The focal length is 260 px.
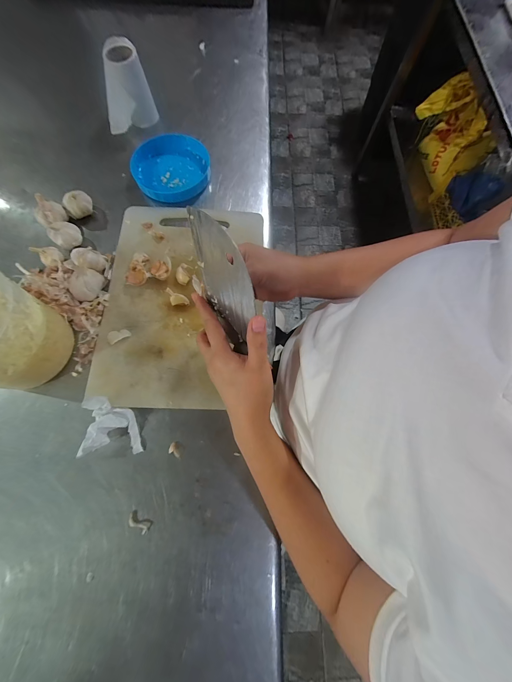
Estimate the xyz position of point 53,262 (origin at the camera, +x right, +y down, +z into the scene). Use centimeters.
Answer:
(-32.3, -12.5, 41.0)

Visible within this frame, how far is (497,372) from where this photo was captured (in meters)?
0.123

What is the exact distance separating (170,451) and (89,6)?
43.96 inches

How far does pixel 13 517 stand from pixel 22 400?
14.7 cm

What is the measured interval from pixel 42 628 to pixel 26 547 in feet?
0.284

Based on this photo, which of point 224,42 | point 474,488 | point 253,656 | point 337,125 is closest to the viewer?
point 474,488

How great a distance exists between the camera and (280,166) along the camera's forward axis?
5.683ft

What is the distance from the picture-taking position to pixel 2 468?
1.133ft

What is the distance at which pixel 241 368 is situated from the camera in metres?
0.253

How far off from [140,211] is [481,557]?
0.562 meters

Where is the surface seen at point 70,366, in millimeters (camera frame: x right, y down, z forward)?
(-274, 37, 380)

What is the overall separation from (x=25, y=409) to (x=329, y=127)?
8.021 ft

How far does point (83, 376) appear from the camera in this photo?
38.0 cm

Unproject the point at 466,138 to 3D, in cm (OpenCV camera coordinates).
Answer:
(86.9, -83.8, 106.6)

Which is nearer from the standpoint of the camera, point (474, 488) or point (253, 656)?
point (474, 488)

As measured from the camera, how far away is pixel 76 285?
1.287 ft

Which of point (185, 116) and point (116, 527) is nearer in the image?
point (116, 527)

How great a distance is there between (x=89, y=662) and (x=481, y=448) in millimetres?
462

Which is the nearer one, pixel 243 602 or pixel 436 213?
pixel 243 602

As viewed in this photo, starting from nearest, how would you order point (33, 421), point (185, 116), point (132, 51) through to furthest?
point (33, 421) → point (132, 51) → point (185, 116)

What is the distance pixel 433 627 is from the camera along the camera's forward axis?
0.112 metres

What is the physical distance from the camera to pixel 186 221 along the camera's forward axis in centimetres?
45.5

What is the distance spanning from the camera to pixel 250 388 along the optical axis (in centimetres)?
25.1
